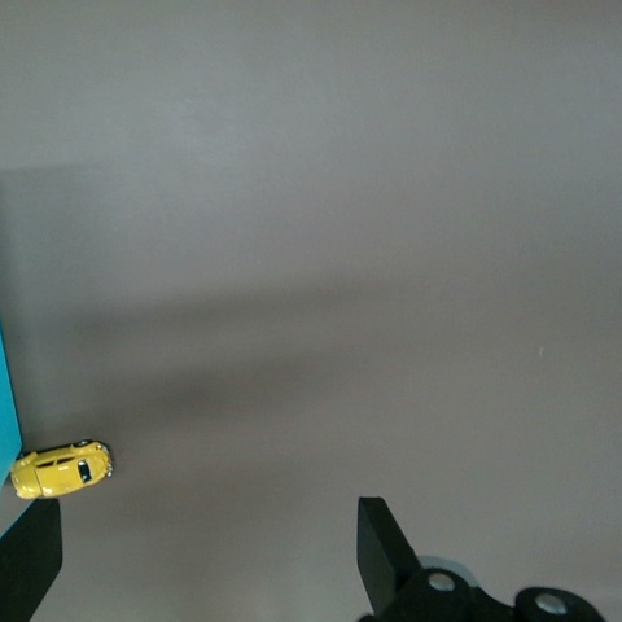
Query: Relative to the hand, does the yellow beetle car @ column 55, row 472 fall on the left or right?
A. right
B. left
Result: B.
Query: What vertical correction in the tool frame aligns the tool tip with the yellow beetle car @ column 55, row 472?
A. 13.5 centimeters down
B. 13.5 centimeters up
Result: A.
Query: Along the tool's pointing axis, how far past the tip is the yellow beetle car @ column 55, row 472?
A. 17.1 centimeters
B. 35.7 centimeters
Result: B.
